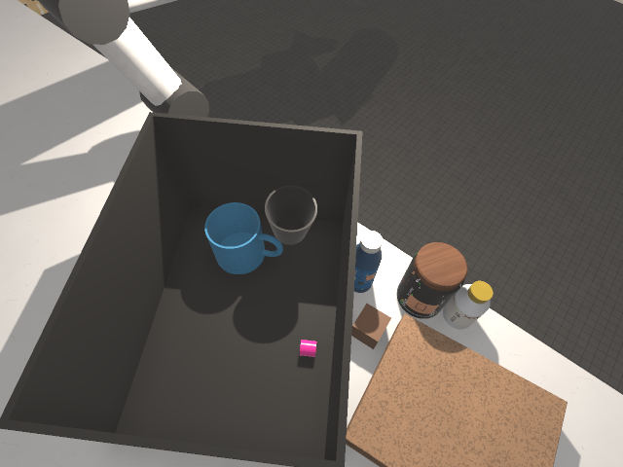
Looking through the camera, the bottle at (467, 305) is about 545mm away.
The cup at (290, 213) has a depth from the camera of 618mm.
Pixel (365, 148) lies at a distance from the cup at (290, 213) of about 1313mm.
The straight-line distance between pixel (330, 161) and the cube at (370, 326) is 251mm.
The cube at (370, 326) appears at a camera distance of 562mm.
